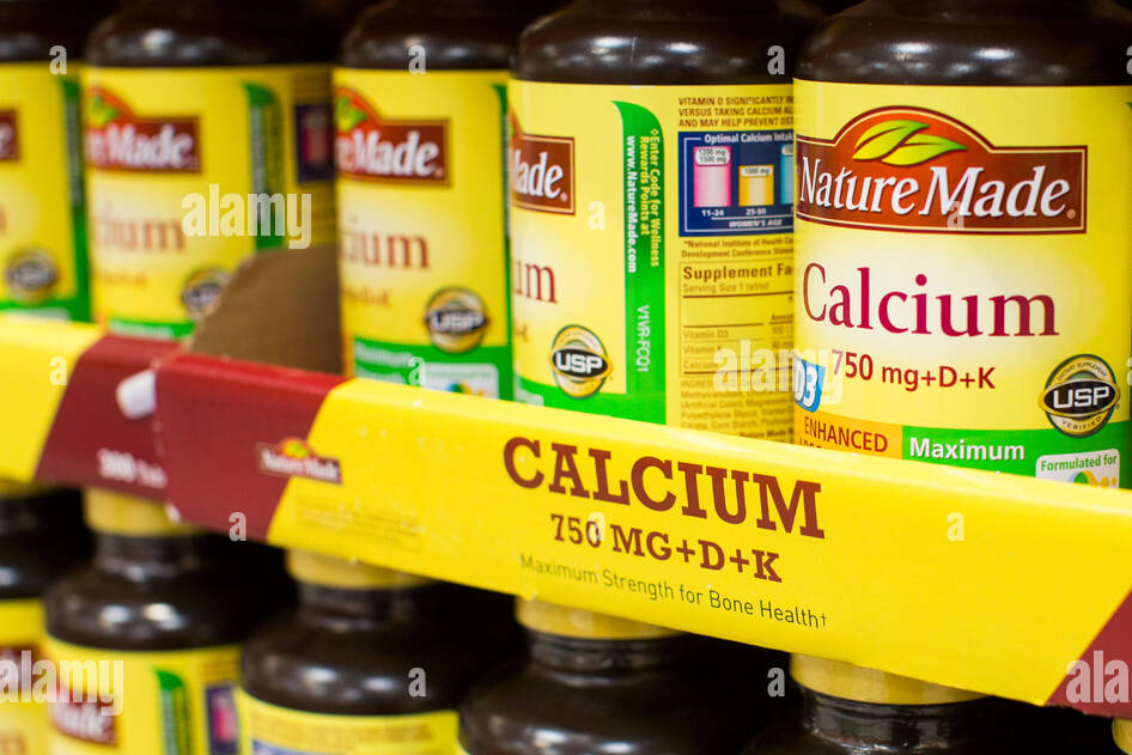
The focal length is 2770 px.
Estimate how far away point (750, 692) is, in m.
0.75
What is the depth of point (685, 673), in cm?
74.9
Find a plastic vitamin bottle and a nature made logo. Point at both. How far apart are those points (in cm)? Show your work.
Plastic vitamin bottle: pixel (663, 162), depth ≈ 68.1 cm
Nature made logo: pixel (938, 178), depth ≈ 63.3 cm
Offset in the image plane ≈ 6.5 cm
Depth offset = 68.1 - 63.3 = 4.8 cm
Total distance = sqrt(offset in the image plane^2 + depth offset^2) = sqrt(6.5^2 + 4.8^2) = 8.1 cm
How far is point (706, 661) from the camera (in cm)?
75.7
